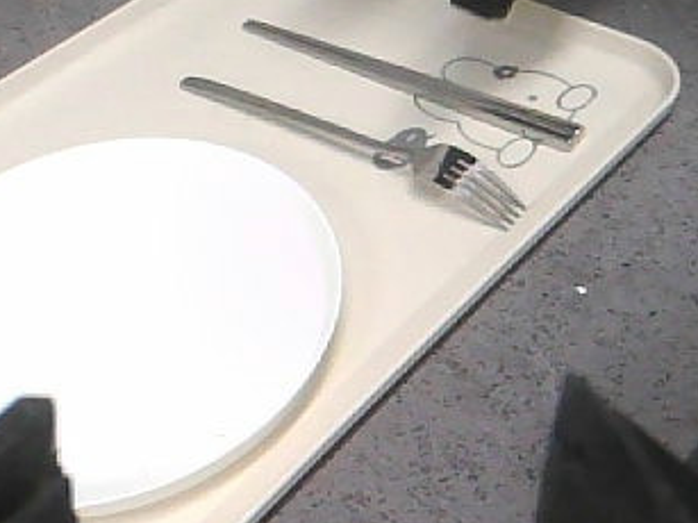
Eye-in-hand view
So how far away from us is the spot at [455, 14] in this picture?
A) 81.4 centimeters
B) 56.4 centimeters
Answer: B
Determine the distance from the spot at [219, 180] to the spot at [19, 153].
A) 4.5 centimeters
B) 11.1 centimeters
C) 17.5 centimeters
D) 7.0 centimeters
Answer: B
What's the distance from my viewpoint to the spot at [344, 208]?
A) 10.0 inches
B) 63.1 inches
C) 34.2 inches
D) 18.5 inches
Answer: D
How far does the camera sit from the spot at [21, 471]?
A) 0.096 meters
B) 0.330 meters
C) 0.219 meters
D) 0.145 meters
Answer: A
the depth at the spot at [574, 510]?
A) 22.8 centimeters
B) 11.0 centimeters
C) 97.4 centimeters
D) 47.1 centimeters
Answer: B
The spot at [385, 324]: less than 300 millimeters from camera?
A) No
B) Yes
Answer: A
